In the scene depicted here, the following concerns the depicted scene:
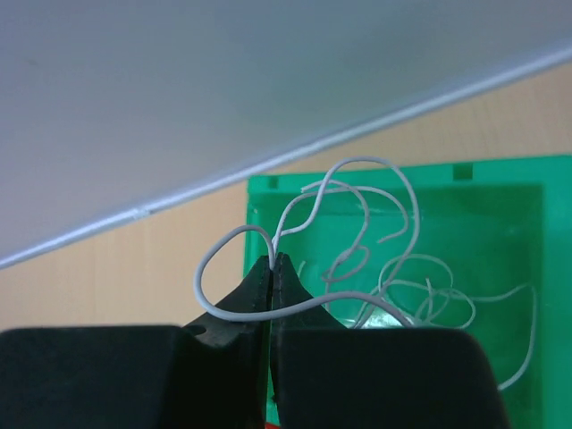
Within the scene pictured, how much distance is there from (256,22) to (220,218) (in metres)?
0.185

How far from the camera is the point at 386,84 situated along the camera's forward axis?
194 millimetres

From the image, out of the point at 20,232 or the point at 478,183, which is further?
the point at 20,232

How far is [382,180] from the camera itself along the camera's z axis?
0.490 ft

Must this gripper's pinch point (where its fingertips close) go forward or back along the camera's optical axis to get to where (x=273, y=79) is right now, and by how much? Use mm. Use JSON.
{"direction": "forward", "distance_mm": 31}

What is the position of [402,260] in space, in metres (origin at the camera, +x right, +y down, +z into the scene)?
(0.066, 0.025, 0.204)

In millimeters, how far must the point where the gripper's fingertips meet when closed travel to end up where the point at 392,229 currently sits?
94

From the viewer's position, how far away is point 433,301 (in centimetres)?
19.5

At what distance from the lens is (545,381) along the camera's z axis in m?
0.111

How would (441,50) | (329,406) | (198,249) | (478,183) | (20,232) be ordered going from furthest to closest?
(20,232), (198,249), (441,50), (478,183), (329,406)

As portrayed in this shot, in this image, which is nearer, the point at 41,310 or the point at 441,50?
the point at 441,50

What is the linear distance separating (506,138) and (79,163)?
28.1cm

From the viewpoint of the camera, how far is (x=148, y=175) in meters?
0.296

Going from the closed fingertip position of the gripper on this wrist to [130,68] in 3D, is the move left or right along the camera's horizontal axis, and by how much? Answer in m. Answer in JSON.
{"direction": "left", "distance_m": 0.067}

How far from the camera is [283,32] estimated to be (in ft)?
0.486

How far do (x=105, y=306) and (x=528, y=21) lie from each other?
16.77 inches

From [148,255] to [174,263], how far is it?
1.61 inches

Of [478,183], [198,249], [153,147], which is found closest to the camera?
[478,183]

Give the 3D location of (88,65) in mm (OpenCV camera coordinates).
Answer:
(-89, -67, 156)

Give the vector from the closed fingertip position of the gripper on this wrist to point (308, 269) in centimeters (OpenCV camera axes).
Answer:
(1.9, 1.6, 9.0)

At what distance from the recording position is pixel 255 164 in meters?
0.285

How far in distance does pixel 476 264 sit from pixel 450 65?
0.105 metres

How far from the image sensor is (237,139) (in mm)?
246

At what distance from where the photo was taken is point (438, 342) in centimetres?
3.3

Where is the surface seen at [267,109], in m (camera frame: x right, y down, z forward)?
(-0.012, -0.064, 0.210)

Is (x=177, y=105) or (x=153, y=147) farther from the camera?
(x=153, y=147)
